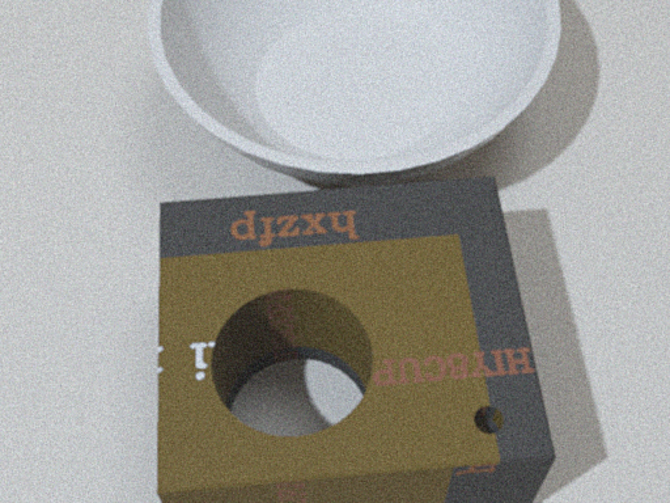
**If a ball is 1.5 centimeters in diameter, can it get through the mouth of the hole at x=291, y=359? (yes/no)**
yes

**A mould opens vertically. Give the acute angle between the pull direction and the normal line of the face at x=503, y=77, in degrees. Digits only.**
52

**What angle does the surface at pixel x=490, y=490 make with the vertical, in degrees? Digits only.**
0

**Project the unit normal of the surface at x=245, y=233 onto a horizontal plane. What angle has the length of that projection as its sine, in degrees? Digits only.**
0

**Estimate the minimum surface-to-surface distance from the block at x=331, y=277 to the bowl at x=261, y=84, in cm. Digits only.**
0.4

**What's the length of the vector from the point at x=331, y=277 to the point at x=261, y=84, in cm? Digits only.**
8.5

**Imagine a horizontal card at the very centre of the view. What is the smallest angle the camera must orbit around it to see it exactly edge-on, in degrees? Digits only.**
58

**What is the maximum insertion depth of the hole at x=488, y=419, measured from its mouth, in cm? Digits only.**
0.6

